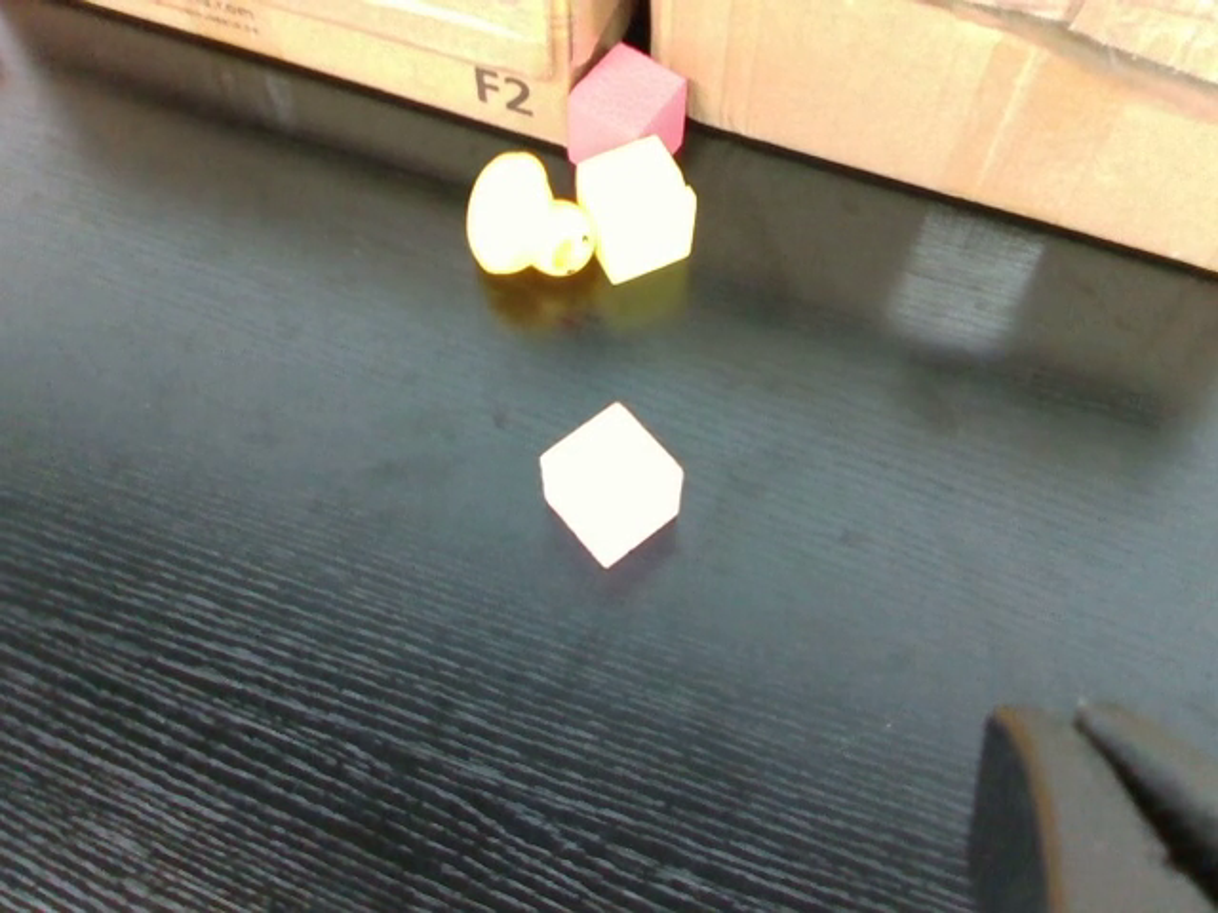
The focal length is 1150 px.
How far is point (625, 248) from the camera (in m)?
0.454
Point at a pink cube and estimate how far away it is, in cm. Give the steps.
Position in the image: (628, 99)
Edge pixels: (569, 103), (686, 103)
Span in the image = 686 - 569 = 117 px
Physical span ≈ 5.0 cm
Depth = focal length · physical span / span in the image = 1150 · 5.0 / 117 = 49.1 cm
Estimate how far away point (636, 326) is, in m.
0.461
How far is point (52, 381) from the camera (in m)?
0.441
